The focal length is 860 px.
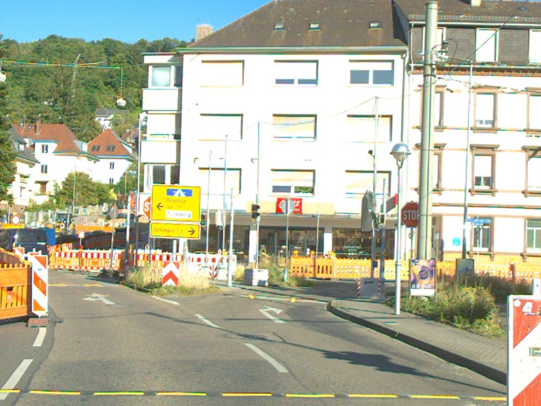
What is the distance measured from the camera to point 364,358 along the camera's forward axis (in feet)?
39.6

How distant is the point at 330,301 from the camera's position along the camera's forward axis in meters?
25.3

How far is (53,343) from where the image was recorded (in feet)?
42.2

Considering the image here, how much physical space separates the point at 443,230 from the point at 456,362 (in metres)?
37.3

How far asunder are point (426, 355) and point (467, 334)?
111 inches

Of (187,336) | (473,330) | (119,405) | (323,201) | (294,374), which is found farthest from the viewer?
(323,201)

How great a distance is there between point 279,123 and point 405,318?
32.2 meters

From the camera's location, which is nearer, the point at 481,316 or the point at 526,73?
the point at 481,316

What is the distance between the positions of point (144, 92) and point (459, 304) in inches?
1416

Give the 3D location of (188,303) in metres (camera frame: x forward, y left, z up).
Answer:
(22.71, 2.18, -2.53)

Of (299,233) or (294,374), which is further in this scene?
(299,233)

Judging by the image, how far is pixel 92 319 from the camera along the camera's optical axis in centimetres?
1755

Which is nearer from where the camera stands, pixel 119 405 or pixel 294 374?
pixel 119 405

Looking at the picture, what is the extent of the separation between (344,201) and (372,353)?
119ft

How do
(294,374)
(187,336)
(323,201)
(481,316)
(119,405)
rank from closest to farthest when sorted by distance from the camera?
(119,405)
(294,374)
(187,336)
(481,316)
(323,201)

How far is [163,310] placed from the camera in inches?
781

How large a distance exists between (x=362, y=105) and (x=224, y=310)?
30343 millimetres

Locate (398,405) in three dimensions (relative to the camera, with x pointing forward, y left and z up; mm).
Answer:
(8501, -1260, -1901)

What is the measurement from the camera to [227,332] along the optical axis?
50.6 ft

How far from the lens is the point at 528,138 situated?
162ft

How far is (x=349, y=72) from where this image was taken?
177ft

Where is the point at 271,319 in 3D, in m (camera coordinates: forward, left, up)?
(18.52, -0.02, -2.39)

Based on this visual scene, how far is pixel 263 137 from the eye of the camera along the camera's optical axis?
1948 inches
